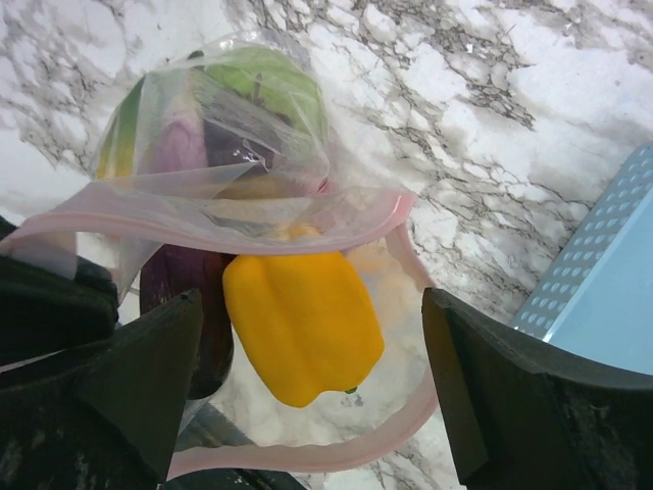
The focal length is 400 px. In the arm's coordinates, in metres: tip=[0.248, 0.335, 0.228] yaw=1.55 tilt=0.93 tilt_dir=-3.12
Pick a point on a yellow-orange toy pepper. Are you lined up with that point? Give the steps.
Yellow-orange toy pepper: pixel (302, 315)
Where the gripper would land if it went straight down: (321, 295)
Error right in the picture ≈ -0.009 m
Error up in the picture ≈ -0.009 m
Picture right, in the arm's axes = (cos(yaw), sin(yaw)) = (cos(1.55), sin(1.55)) = (0.021, 1.000)
Picture up, in the arm's axes = (-sin(yaw), cos(yaw)) = (-1.000, 0.021)
Move = error right * picture right + error up * picture up = -0.009 * (0.021, 1.000) + (-0.009) * (-1.000, 0.021) = (0.009, -0.009) m
Goal = tip + move = (0.248, 0.335) + (0.009, -0.009) = (0.257, 0.326) m
Distance to move = sqrt(0.009^2 + (-0.009)^2) = 0.013 m
Lined up (within 0.02 m)? 0.013 < 0.02, so yes
